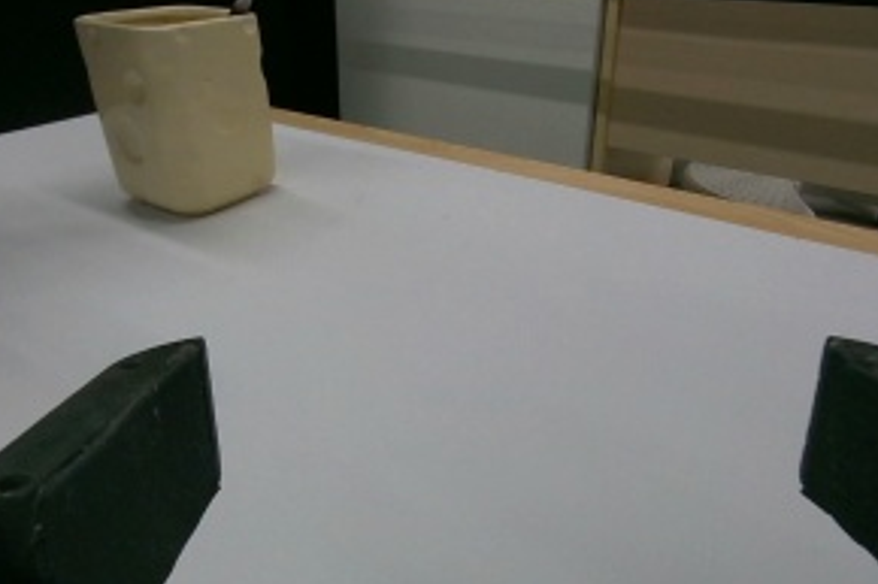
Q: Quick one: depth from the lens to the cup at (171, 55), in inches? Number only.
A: 13.9
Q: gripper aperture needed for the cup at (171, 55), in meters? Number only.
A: 0.099
